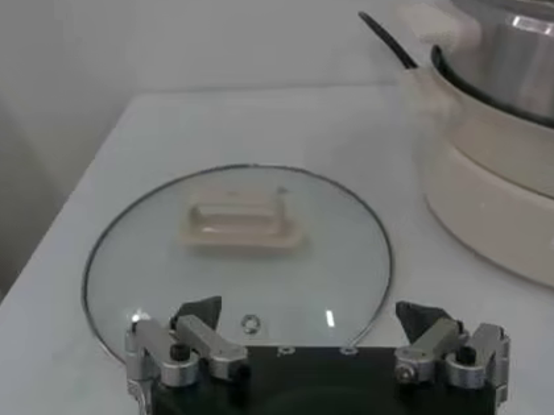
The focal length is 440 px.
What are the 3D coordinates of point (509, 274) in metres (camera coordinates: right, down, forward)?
(0.206, 0.059, 0.378)

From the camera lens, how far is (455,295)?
1.198 ft

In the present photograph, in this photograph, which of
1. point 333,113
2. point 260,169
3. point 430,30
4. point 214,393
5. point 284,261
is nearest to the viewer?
point 214,393

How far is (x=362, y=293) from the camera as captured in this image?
0.37 meters

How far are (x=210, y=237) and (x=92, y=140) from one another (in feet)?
1.52

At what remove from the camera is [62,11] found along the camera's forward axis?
0.62 meters

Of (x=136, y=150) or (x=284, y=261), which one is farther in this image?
(x=136, y=150)

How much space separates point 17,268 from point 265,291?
782mm

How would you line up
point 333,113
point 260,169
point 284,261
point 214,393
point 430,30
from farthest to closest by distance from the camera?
point 333,113 > point 260,169 > point 284,261 > point 430,30 > point 214,393

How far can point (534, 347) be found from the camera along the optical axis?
0.32 meters

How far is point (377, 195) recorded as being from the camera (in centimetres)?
47.3

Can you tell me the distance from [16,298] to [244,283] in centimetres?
20.7

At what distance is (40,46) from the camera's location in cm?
65.0

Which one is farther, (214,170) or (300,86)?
(300,86)

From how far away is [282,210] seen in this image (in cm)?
39.5

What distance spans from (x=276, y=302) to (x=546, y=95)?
24.8cm

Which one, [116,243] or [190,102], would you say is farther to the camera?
[190,102]

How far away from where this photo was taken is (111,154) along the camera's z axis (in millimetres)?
564

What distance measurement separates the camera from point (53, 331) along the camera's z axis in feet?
1.19

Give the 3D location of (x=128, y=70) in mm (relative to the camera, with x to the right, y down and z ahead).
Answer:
(-229, -212, 672)

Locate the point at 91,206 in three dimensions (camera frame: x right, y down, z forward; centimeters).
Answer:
(-20.7, -0.2, 48.7)

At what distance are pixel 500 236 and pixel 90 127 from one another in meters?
0.65

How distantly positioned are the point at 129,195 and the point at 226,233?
0.548 feet
